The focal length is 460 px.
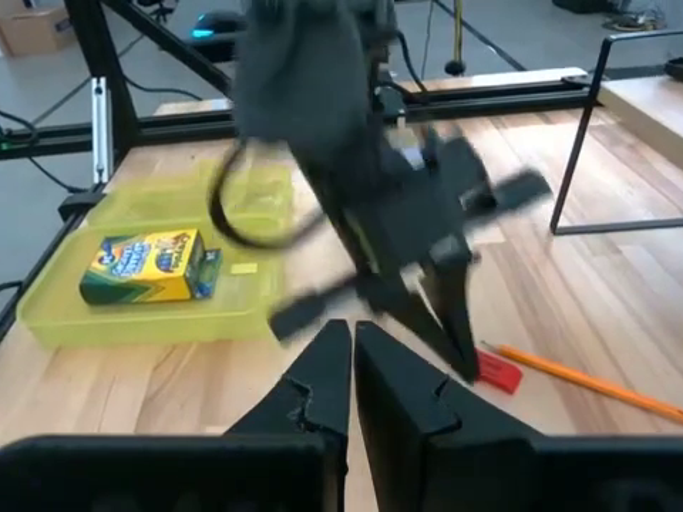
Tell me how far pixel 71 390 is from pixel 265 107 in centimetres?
27.1

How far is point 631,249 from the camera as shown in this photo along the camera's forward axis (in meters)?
0.446

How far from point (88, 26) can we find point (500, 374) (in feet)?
2.204

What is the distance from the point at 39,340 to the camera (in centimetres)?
36.3

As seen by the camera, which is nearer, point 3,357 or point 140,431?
point 140,431

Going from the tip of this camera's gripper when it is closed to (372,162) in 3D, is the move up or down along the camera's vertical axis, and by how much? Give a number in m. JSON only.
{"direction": "up", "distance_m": 0.066}

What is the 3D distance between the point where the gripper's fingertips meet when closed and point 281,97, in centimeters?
13.4

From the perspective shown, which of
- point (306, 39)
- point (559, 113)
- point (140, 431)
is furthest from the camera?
point (559, 113)

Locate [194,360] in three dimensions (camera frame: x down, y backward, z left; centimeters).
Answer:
(8.2, -35.4, 11.5)

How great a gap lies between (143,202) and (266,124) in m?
0.396

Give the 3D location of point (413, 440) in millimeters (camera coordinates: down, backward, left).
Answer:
(26, -66, -10)

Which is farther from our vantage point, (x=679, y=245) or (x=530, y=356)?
(x=679, y=245)

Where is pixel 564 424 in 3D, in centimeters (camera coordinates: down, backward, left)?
(10.9, -30.5, -14.3)

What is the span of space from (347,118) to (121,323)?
254 mm

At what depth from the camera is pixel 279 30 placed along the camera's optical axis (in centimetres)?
20.3

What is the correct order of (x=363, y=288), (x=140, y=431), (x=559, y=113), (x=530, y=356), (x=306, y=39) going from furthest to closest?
(x=559, y=113)
(x=530, y=356)
(x=140, y=431)
(x=363, y=288)
(x=306, y=39)

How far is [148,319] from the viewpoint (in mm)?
352

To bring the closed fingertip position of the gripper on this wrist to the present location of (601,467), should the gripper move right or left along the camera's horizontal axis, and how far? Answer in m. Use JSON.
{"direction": "right", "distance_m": 0.017}

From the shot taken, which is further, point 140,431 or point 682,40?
point 682,40

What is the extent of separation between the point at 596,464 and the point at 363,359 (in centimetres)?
5.4

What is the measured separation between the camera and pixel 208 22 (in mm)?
1030

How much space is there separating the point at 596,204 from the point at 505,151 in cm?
14.6

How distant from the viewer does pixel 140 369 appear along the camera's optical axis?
13.72 inches

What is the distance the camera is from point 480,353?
0.350m

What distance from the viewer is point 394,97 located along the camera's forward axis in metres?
0.719

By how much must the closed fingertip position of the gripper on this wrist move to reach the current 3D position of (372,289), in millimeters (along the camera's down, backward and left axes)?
(-1, -156, -13)

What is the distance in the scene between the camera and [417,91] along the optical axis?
0.773 metres
